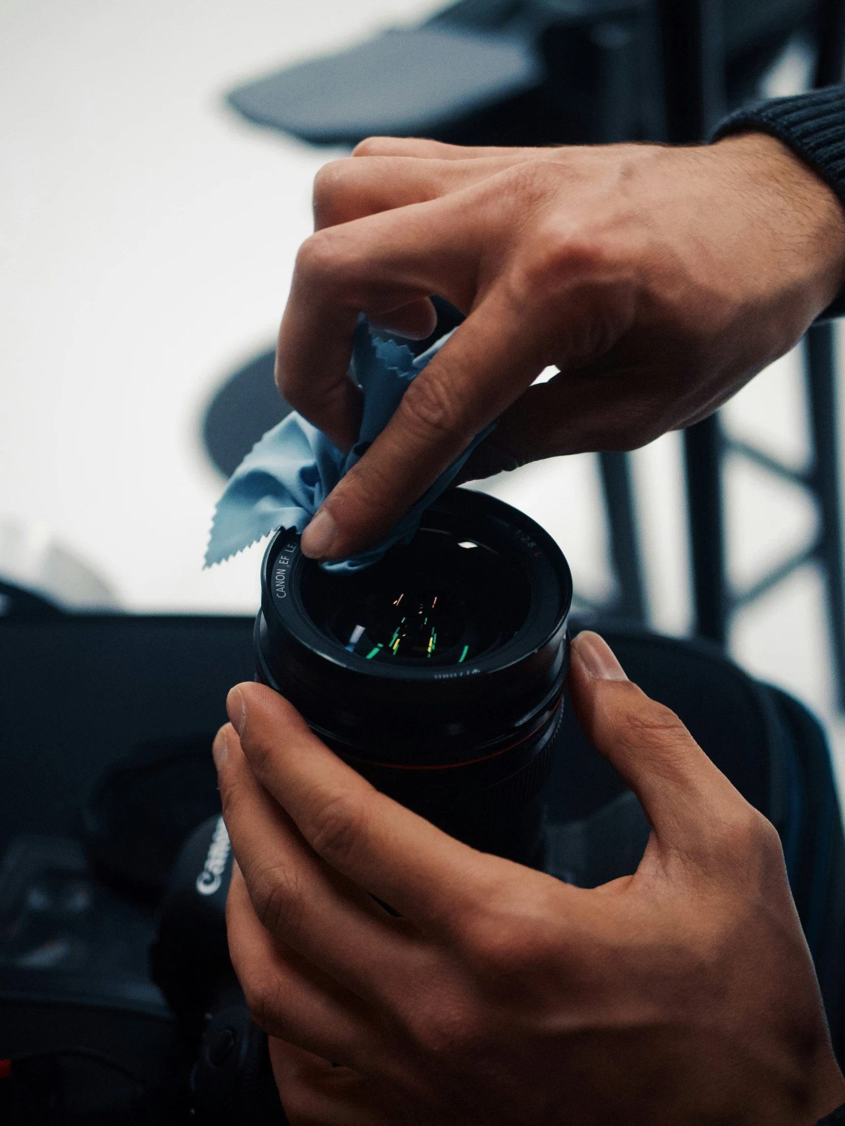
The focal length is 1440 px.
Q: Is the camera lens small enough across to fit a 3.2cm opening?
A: no
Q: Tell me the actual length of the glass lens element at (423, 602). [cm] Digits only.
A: 6
